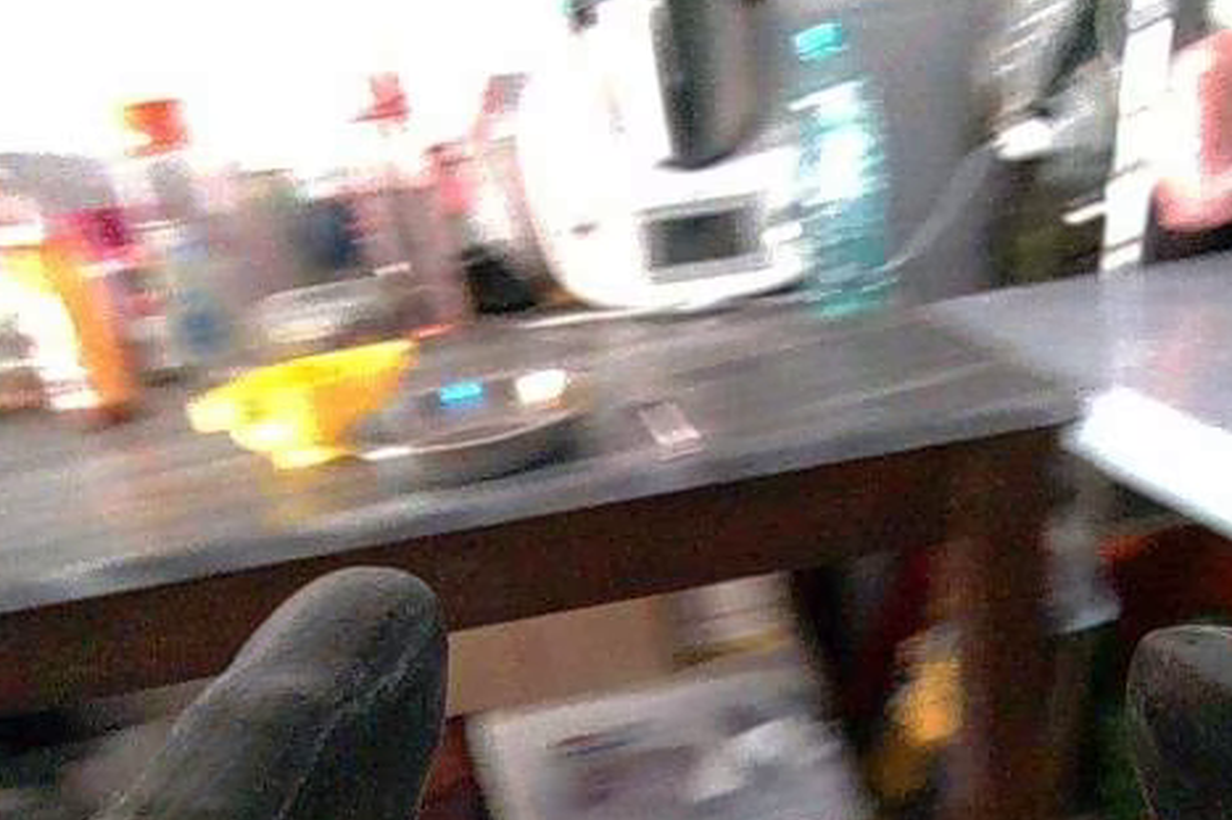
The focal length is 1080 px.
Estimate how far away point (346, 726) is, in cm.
7.6
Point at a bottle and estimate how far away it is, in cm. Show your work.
Position in the image: (840, 188)
Edge pixels: (799, 171), (883, 165)
Size in pixels = √((883 − 799)² + (171 − 165)²) = 84 px
Physical size ≈ 6.9 cm
Distance = focal length × physical size ÷ size in pixels = 1080 × 6.9 ÷ 84 = 88.7 cm
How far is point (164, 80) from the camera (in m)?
1.087
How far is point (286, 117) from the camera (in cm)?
112.0
